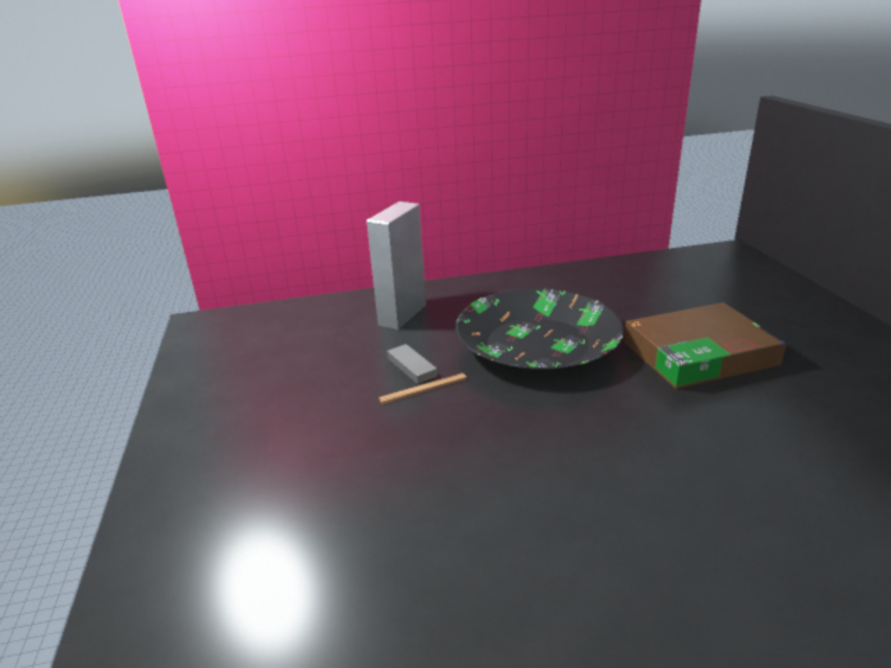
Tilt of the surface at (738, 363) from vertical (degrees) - 0°
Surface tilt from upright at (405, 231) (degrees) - 0°
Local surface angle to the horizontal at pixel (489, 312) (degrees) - 34°
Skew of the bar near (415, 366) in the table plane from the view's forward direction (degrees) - 32°
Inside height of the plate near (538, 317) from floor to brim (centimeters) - 2.4 centimetres
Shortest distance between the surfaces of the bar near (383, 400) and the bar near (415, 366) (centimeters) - 1.0 centimetres
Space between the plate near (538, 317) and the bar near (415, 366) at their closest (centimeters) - 4.2 centimetres
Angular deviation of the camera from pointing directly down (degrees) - 61°
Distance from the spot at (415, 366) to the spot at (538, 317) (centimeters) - 19.2 centimetres
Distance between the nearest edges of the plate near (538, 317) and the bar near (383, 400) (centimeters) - 2.7 centimetres
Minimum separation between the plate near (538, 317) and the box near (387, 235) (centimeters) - 7.6 centimetres
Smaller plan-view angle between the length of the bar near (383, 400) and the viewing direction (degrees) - 67°
